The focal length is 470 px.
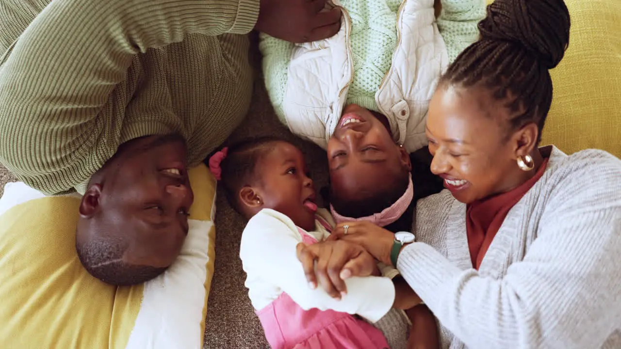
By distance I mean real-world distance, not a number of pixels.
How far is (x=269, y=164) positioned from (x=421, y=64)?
0.48 m

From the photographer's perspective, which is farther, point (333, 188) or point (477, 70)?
point (333, 188)

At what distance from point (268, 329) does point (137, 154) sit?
508 millimetres

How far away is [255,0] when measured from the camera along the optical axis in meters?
1.07

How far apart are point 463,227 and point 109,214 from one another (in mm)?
807

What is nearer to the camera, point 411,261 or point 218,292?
point 411,261

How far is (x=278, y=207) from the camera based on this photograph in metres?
1.16

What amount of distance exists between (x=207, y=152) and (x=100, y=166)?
323mm

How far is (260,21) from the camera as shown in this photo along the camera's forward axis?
1.20 metres

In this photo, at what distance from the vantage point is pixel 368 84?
1.24m

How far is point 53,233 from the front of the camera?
1177mm

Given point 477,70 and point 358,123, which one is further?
point 358,123

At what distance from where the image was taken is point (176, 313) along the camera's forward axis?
1135 mm

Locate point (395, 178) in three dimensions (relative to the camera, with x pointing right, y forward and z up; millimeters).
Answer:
(216, 1180, -10)

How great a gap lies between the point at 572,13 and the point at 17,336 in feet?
5.45

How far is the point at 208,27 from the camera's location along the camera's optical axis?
1.04 m

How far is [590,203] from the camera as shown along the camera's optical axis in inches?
32.5

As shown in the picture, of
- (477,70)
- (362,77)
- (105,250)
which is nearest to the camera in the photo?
(477,70)

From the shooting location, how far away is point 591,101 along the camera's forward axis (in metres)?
1.25

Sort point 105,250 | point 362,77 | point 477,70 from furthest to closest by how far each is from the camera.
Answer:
1. point 362,77
2. point 105,250
3. point 477,70

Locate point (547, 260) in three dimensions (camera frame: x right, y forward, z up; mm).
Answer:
(412, 809, -149)

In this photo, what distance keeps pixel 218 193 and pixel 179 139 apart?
0.27m

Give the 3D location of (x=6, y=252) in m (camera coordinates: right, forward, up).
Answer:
(-0.75, 1.15, -0.19)
